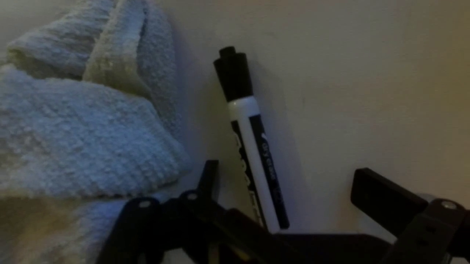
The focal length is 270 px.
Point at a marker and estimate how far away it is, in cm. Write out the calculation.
Location: (230, 64)
Edge pixels: (236, 143), (266, 136)
Apparent size = √((266 − 236)² + (143 − 136)²) = 31 px
Physical size ≈ 1.6 cm
Distance = focal length × physical size ÷ apparent size = 270 × 1.6 ÷ 31 = 13.9 cm
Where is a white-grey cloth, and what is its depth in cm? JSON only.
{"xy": [92, 147], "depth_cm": 10.8}
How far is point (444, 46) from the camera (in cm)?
14.4
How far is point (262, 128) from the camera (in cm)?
14.0
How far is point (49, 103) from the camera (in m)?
0.107
